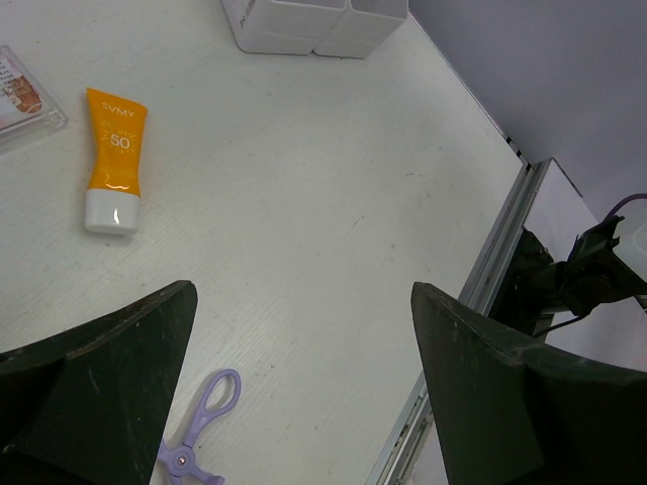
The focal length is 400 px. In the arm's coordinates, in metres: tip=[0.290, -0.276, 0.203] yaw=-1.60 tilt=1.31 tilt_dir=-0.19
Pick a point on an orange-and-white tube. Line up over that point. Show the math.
Orange-and-white tube: at (117, 116)
Where the gripper would land: (182, 346)
Gap right in the picture ≈ -0.076 m
Gap up in the picture ≈ 0.164 m
Picture right, in the arm's axes = (cos(yaw), sin(yaw)) = (cos(-1.60), sin(-1.60)) = (-0.029, -1.000)
Picture up, in the arm's axes = (-sin(yaw), cos(yaw)) = (1.000, -0.029)
Move = gap right · picture right + gap up · picture up = -0.076 · (-0.029, -1.000) + 0.164 · (1.000, -0.029) = (0.166, 0.071) m
Target = tip + move = (0.290, -0.276) + (0.166, 0.071) = (0.456, -0.205) m
Length of the move = √(0.166² + 0.071²) = 0.181 m
Lined up before the move (within 0.02 m)? 0.181 ≥ 0.02, so no
